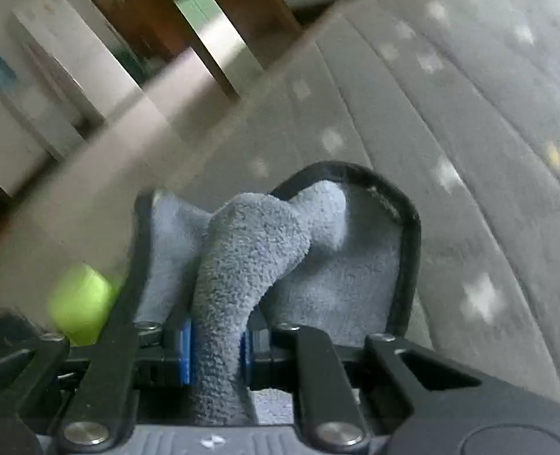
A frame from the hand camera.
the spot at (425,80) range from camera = 37.4 cm
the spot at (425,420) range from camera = 6.0 cm
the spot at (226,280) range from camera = 12.0 cm
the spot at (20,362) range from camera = 7.2 cm
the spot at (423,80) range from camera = 37.6 cm
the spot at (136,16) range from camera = 357.0 cm
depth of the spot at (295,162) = 39.8 cm
